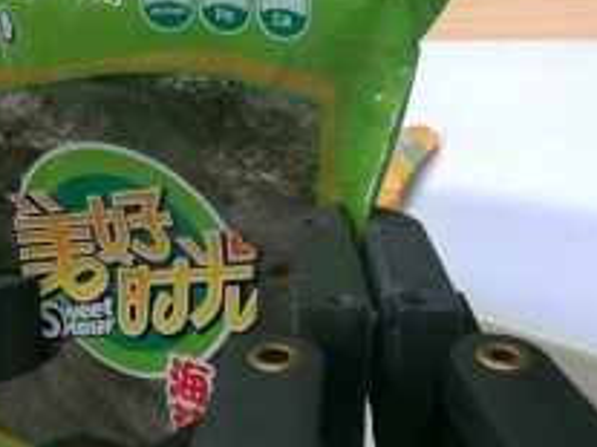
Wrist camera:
(1) With the spot at pixel (413, 379) as zero, what's the depth of the spot at pixel (183, 111), in centimeters? Reply in plain English.
Solution: My estimate is 3.4 centimeters.
(2) How far away from the viewer does the spot at pixel (595, 131) sit, in centimeters? Reply in plain English.
Solution: 29.9 centimeters from the camera.
(3) Which is nearest the camera out of the spot at pixel (105, 359) and the spot at pixel (136, 7)? Reply in plain English.
Solution: The spot at pixel (136, 7) is in front.
(4) In this picture, how far from the camera is the spot at pixel (217, 335), in centimeters? Reply in plain English.
Solution: 12.3 centimeters or so.
